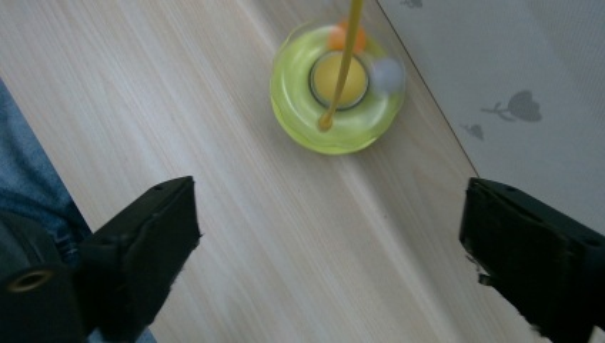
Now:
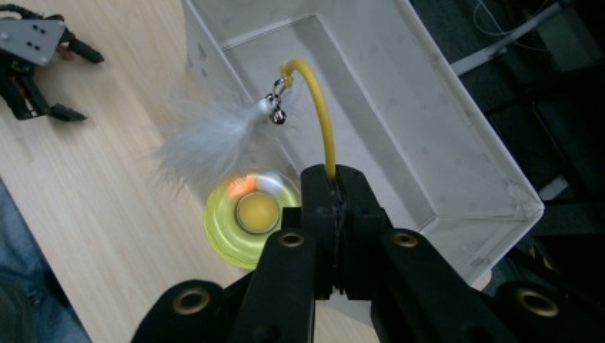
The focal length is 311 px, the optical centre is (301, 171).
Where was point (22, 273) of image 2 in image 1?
[51, 207]
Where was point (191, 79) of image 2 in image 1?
out of view
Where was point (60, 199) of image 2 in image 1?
[75, 87]
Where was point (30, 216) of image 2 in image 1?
[34, 116]
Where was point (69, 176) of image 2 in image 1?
[84, 47]
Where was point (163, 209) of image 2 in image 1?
[242, 103]
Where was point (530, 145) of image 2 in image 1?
out of view
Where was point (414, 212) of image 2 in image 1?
out of view
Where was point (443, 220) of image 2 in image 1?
out of view
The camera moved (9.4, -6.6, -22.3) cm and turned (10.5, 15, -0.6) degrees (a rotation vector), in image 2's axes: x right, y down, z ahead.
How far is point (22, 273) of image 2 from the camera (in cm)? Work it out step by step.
Match in image 1: (51, 207)
Lens distortion: small
With the camera's turn undone = (51, 207) rotated by (-10.5, -15, 0.6) degrees = (-144, 285)
Shift in x = -144 - 22 = -166 px
Pixels from centre = -144 - 301 = -445 px
Depth = (focal length · move right - pixels from centre · move ahead) / shift = (311 · 9.4 - (-445) · (-22.3)) / (-166) = (2923.4 - 9923.5) / (-166) = -7000.1 / (-166) = 42.2 cm
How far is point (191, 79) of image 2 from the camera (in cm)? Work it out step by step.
Match in image 1: out of view, so can't triangulate
Estimated depth ≈ 50.4 cm
